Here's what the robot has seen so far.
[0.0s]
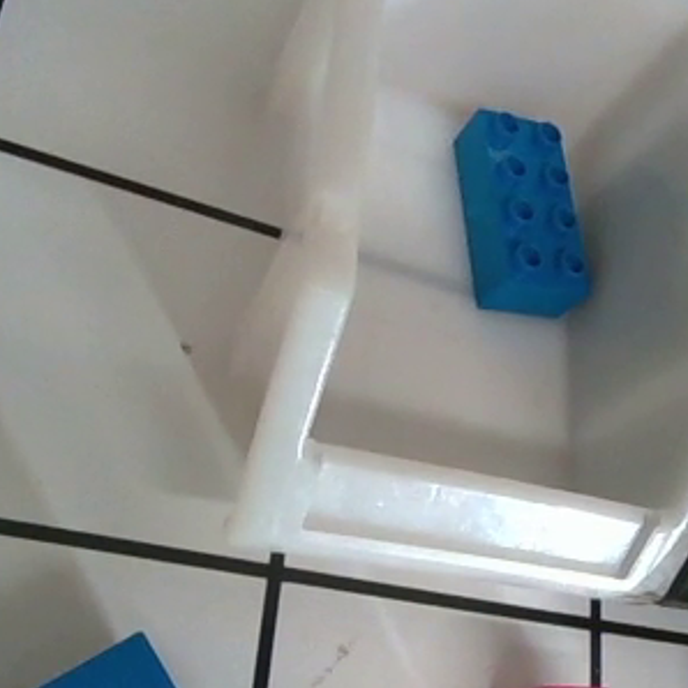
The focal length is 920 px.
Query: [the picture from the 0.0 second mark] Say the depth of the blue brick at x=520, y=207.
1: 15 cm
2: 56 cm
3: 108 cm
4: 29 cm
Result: 4: 29 cm
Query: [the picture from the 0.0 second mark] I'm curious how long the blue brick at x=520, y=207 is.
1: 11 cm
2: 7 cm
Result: 2: 7 cm
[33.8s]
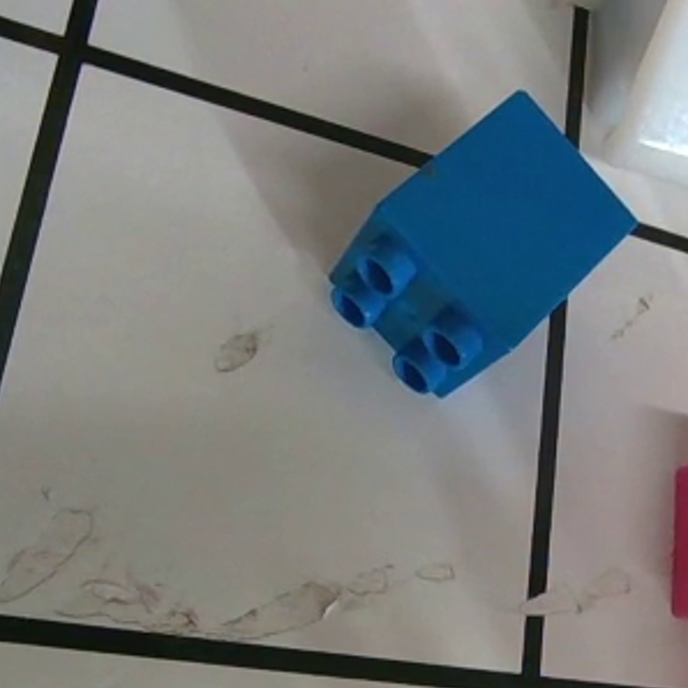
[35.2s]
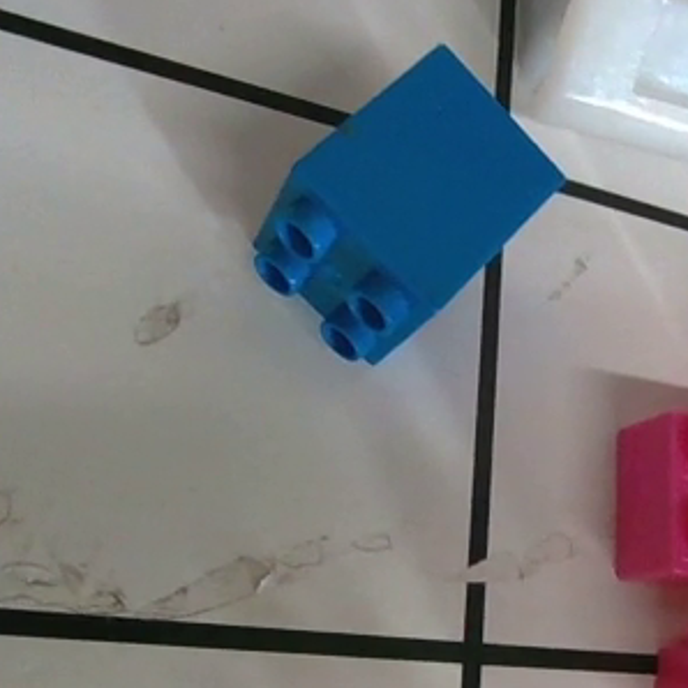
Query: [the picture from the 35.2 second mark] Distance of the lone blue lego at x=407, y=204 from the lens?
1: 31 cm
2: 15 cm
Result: 2: 15 cm
